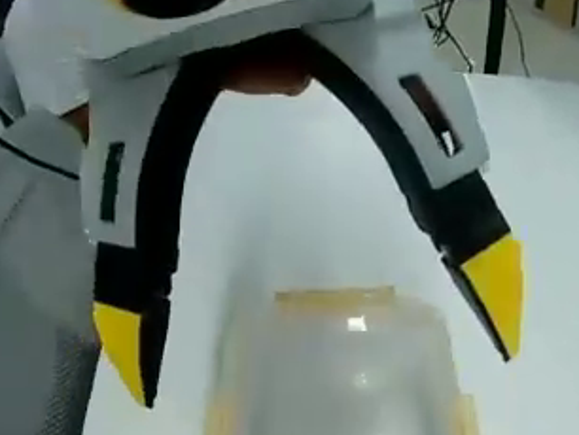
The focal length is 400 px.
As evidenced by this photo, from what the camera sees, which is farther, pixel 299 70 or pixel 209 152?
pixel 209 152

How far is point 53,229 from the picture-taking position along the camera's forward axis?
1.044ft

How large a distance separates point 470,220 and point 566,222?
0.28 m

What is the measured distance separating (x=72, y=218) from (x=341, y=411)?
294mm

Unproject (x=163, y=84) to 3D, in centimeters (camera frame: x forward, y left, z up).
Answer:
(11.3, 3.8, 4.2)

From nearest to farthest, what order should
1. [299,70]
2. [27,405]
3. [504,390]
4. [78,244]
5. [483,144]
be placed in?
[483,144] < [299,70] < [504,390] < [27,405] < [78,244]

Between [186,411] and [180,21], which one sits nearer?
[180,21]

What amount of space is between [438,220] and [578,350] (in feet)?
0.69

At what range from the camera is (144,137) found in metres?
0.12

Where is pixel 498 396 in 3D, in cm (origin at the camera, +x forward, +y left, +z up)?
(20.7, -13.2, -10.9)

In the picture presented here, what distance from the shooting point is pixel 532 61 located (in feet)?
7.53

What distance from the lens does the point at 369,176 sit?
0.39 m

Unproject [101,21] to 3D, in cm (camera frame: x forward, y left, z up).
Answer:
(8.3, 4.7, 5.1)

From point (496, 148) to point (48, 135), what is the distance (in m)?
0.47

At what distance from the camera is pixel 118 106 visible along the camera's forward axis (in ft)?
0.38

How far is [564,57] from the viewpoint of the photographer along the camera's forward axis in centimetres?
240.3

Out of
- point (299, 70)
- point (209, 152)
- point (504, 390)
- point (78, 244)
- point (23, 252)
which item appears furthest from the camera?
point (209, 152)

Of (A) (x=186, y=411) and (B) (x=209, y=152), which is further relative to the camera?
(B) (x=209, y=152)

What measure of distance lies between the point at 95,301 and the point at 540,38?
147.93 inches

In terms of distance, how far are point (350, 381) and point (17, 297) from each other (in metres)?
0.27

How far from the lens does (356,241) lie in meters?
0.33

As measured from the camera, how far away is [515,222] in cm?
31.6

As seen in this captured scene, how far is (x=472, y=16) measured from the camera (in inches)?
110.39
